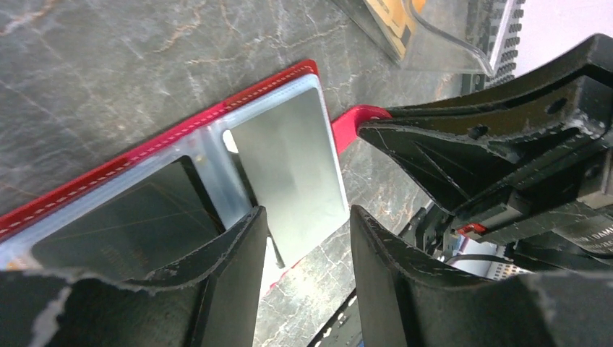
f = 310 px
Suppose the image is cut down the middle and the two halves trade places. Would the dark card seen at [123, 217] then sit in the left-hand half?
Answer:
no
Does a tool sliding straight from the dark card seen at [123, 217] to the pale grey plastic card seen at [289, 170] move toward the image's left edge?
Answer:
no
